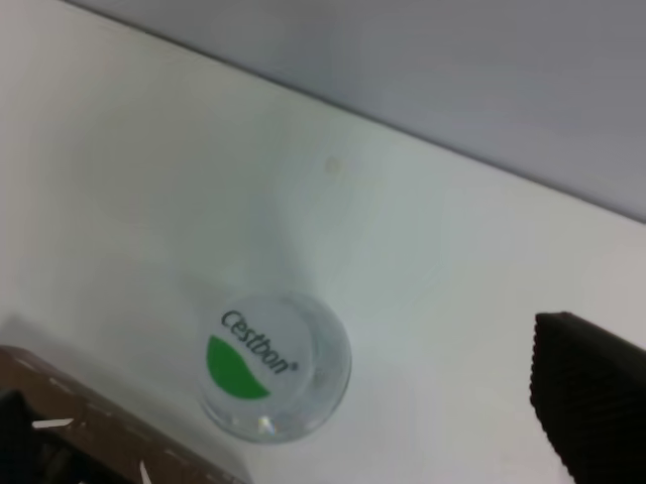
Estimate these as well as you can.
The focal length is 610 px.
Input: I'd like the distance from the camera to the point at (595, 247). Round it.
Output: 38 centimeters.
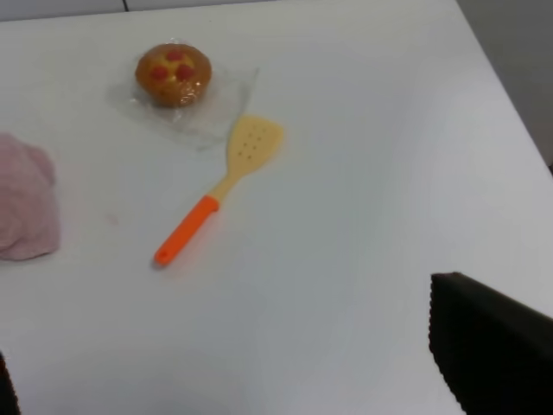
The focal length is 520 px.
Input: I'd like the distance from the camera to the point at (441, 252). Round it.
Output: 36 centimeters.
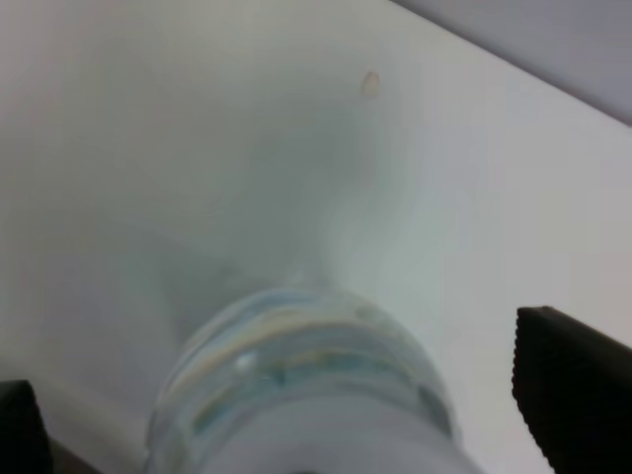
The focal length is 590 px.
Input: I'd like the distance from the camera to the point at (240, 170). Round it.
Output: 25 centimeters.
